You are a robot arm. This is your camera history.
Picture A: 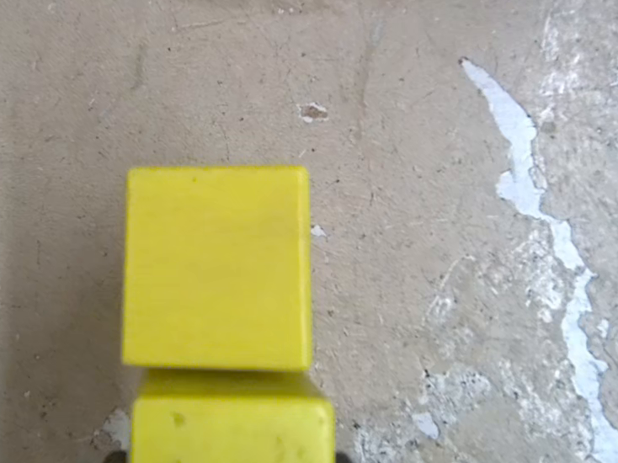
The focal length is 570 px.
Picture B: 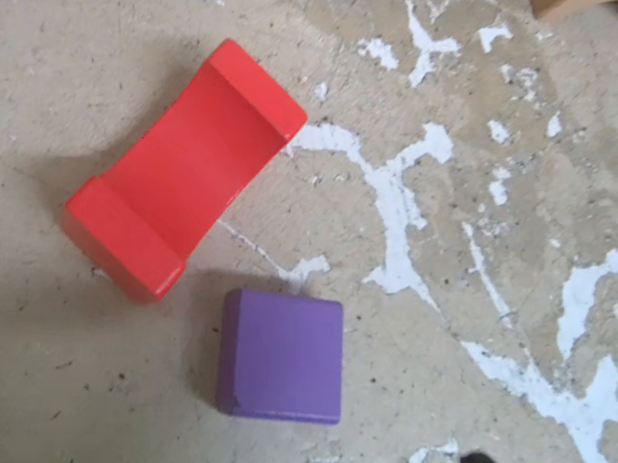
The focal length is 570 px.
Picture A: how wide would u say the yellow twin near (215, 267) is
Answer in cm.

about 2.9 centimetres

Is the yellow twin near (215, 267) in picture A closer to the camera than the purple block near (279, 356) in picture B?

yep

